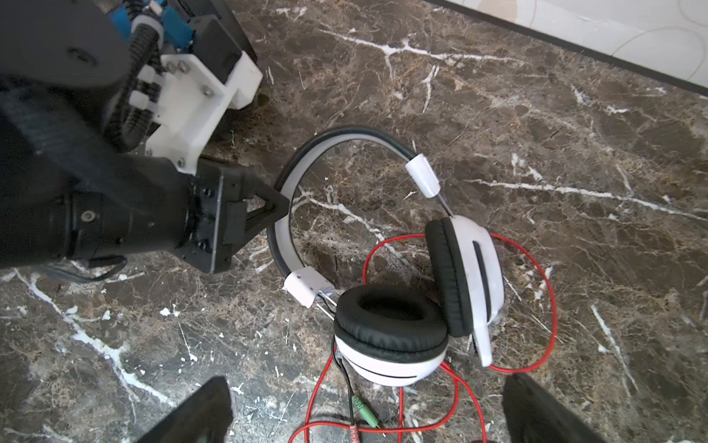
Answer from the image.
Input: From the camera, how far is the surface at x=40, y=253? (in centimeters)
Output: Roughly 13.4 centimeters.
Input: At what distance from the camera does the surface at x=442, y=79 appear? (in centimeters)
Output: Estimated at 36.8 centimeters.
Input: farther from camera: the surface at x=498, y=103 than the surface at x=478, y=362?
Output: yes
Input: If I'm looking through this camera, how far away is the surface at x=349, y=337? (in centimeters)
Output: It's about 20.2 centimeters away.
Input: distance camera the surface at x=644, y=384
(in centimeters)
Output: Maybe 26.8 centimeters.
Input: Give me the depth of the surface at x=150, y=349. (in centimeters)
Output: 30.5 centimeters or so.
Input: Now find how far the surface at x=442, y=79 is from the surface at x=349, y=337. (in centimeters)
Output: Close to 32.4 centimeters.
